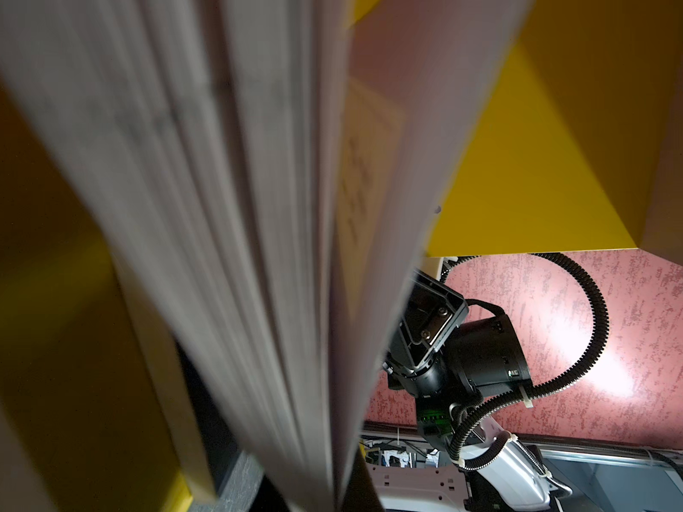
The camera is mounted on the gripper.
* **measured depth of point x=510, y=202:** 0.22 m.
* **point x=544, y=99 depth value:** 0.20 m.
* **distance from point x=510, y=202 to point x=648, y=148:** 0.08 m.
